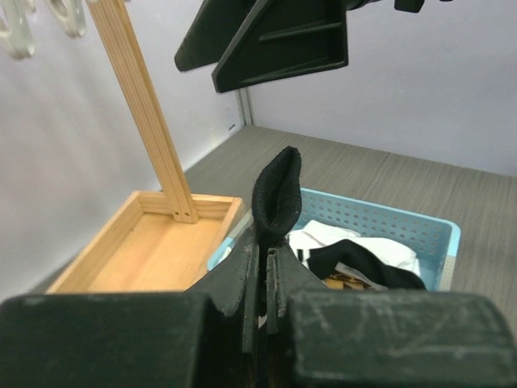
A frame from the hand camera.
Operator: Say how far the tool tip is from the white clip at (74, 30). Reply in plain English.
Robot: The fingertips are 6.9 in from the white clip at (74, 30).
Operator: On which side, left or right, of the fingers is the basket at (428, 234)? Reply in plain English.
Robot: I'm going with right.
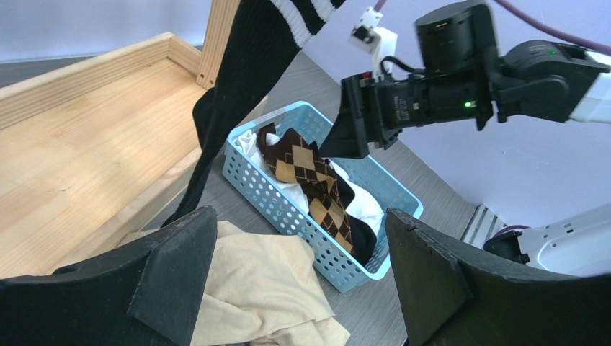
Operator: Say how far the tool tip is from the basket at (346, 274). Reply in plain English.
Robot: The fingertips are 12.1 in from the basket at (346, 274).
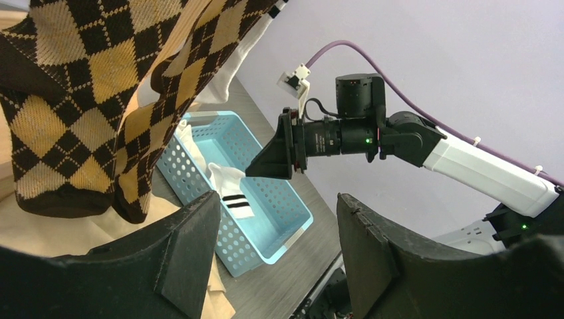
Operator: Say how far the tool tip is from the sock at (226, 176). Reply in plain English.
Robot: The fingertips are 17.0 in from the sock at (226, 176).
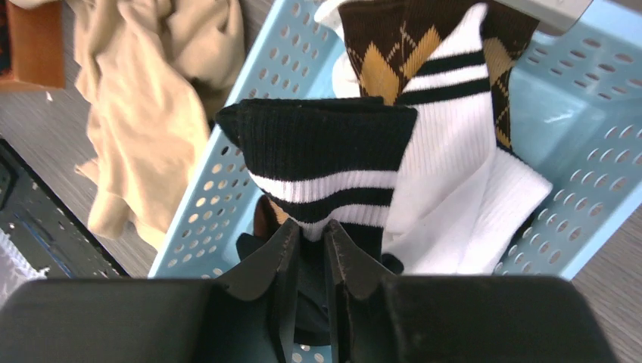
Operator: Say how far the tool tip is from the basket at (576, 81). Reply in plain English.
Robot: The fingertips are 7.0 in from the basket at (576, 81).
